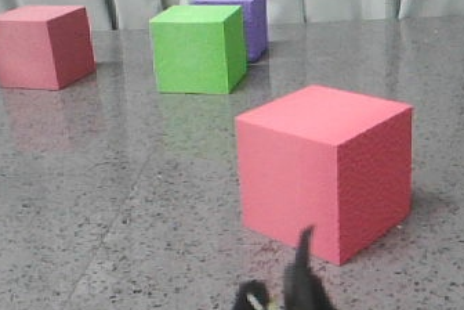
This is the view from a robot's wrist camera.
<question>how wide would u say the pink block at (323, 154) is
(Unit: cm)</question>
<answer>8.2 cm</answer>
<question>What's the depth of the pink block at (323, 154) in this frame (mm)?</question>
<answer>287 mm</answer>
